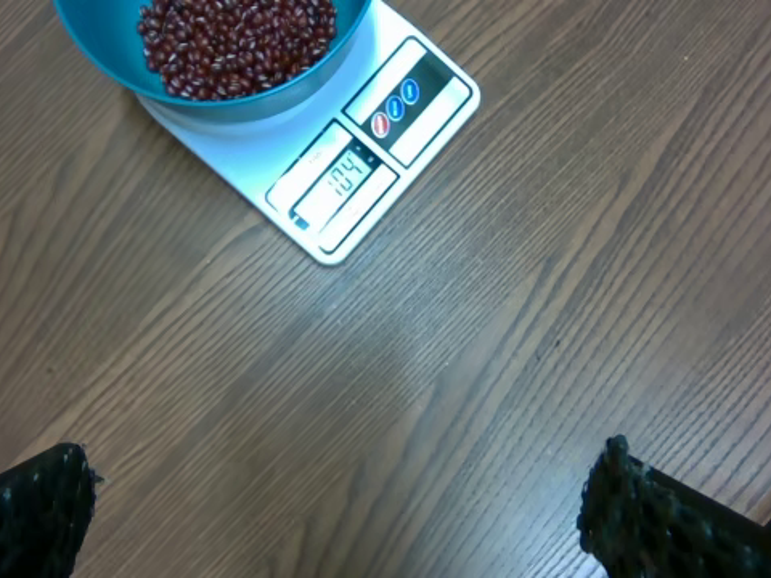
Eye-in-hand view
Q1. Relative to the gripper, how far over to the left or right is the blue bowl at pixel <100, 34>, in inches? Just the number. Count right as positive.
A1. -5.1

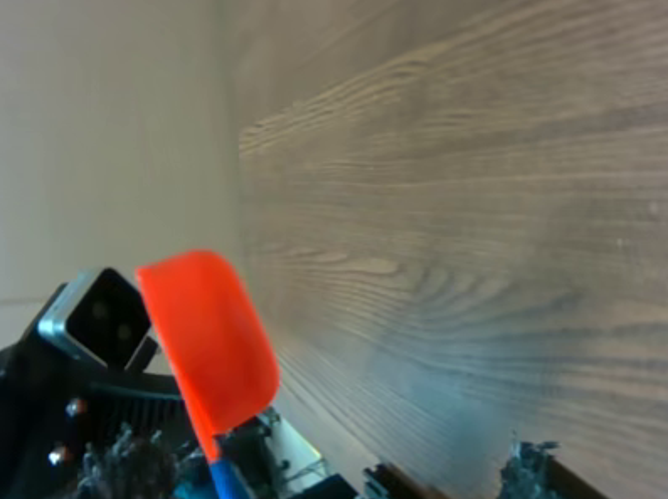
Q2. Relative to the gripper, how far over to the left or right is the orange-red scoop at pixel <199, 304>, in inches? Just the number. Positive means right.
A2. -1.8

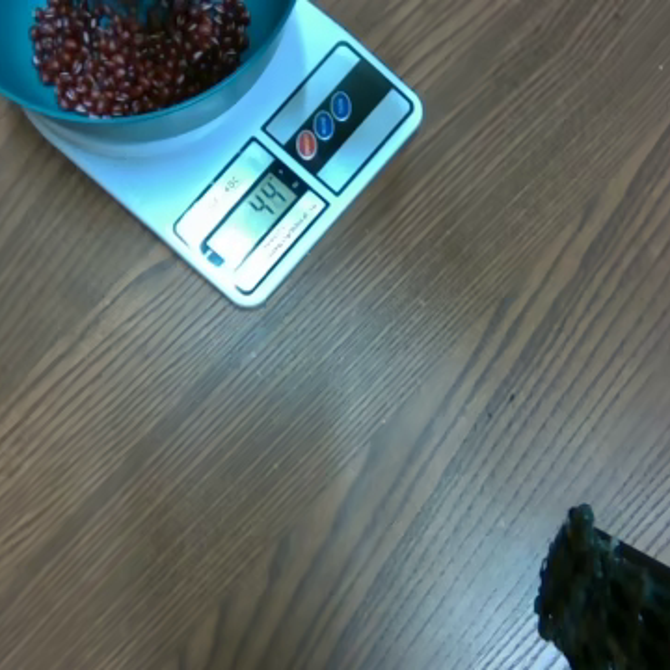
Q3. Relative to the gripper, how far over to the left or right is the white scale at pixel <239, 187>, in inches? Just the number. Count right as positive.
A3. -0.6

